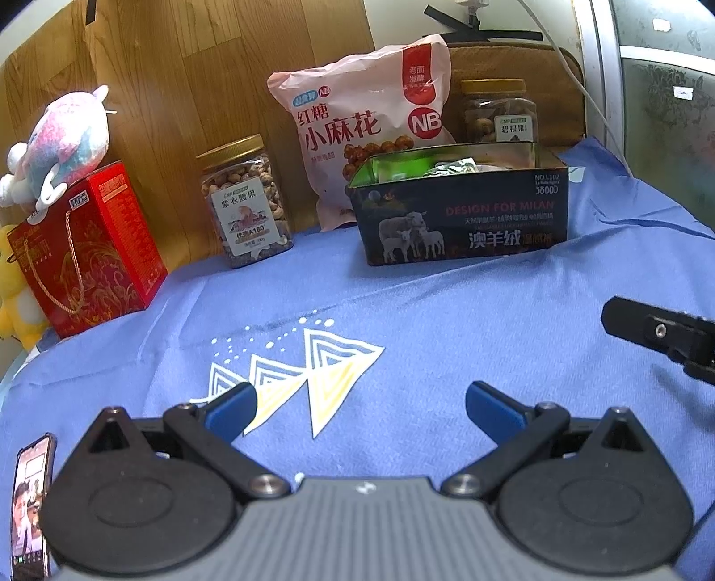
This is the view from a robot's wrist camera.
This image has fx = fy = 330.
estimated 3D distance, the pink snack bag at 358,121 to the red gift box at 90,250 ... 37.9 cm
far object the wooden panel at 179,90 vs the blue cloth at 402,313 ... the wooden panel
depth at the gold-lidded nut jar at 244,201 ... 36.8 cm
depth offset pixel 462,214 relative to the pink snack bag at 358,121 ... -8.0 cm
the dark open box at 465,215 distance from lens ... 28.0 cm
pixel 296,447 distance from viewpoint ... 18.1 cm
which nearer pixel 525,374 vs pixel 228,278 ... pixel 525,374
